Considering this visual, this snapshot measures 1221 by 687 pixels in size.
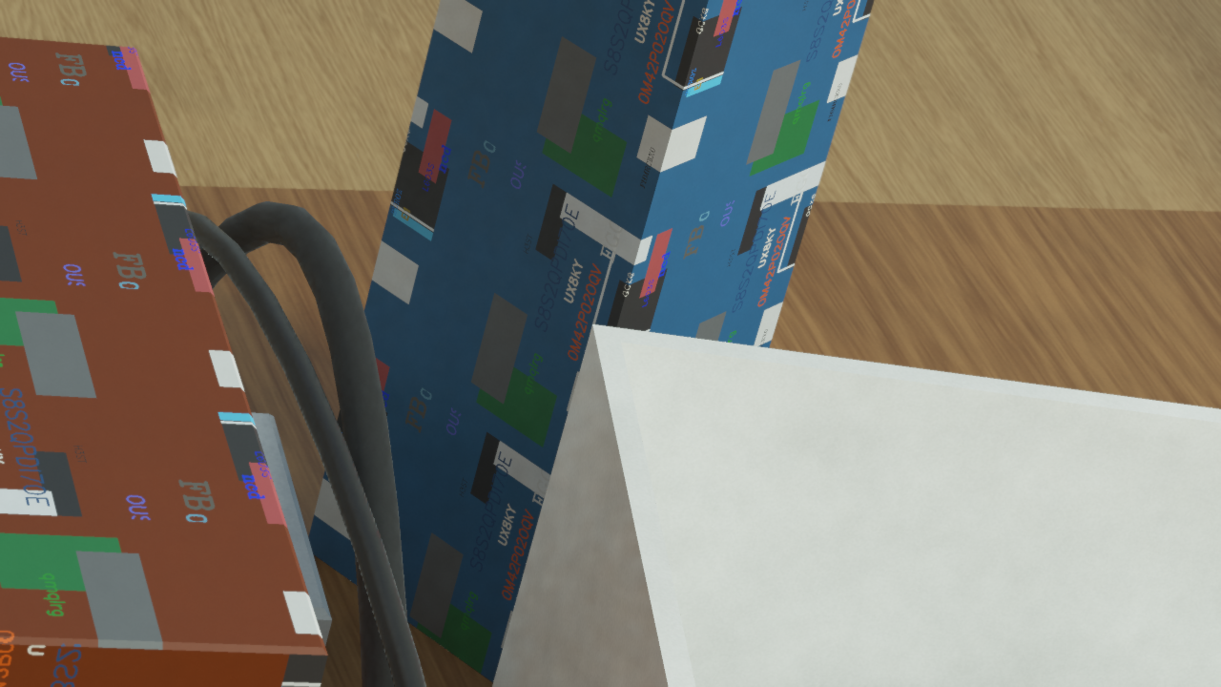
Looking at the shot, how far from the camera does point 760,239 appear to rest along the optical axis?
1103mm

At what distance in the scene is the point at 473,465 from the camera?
1111mm

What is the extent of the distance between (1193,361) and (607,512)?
37.8 centimetres

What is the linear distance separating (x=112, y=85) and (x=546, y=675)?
1.034 ft

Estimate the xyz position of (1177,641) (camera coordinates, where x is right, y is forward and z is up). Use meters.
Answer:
(0.139, 1.115, -0.073)

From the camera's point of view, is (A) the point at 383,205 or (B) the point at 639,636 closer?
(B) the point at 639,636

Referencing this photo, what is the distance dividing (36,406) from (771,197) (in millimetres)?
435

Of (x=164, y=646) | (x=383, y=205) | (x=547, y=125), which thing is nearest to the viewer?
(x=164, y=646)

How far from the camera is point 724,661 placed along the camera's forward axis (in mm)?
1102

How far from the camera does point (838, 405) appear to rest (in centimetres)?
106.4

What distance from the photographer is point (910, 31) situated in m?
2.83

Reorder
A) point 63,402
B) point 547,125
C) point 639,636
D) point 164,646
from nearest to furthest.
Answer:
point 164,646 < point 63,402 < point 639,636 < point 547,125

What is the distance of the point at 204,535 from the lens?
0.66 metres

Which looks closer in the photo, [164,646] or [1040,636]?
[164,646]

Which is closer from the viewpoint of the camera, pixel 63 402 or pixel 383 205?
pixel 63 402

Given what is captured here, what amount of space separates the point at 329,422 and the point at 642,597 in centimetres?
11.8

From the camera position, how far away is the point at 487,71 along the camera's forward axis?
1.07 m

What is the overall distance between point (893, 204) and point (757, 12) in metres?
0.34

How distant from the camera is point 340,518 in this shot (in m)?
1.15

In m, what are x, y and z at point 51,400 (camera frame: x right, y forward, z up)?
(-0.084, 0.684, -0.009)

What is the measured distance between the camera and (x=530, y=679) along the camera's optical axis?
1.06 metres

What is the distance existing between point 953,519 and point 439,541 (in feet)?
0.43

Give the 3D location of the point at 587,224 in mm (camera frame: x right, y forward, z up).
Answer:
(-5, 1065, 28)
